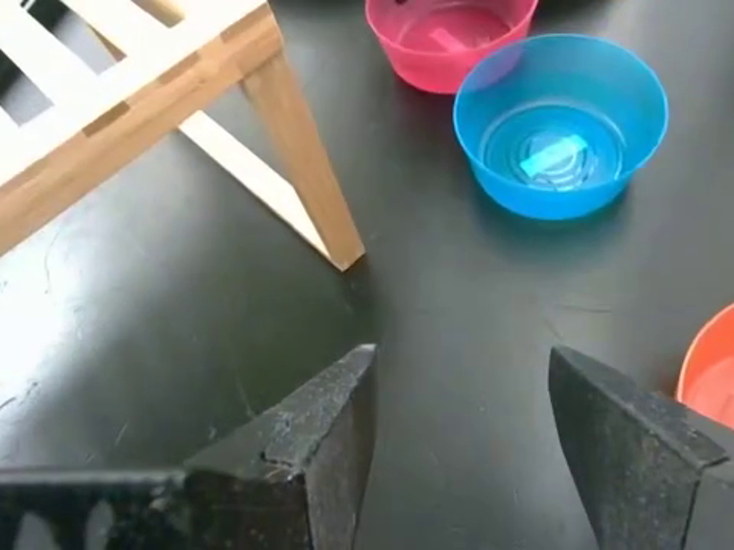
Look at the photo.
Q: Which lies at the greater depth: the spot at column 228, row 132 or the spot at column 673, row 475?
A: The spot at column 228, row 132 is farther.
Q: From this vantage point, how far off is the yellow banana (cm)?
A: I'd need a view that shows the yellow banana, and this one doesn't.
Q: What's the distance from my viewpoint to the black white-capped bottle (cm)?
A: The camera can't see the black white-capped bottle from here.
Q: Quick sanity check: the spot at column 98, row 478 more than 6.2 cm out from the camera? Return a boolean.
A: false
Q: Where in the image can you see the magenta bowl?
A: column 447, row 37
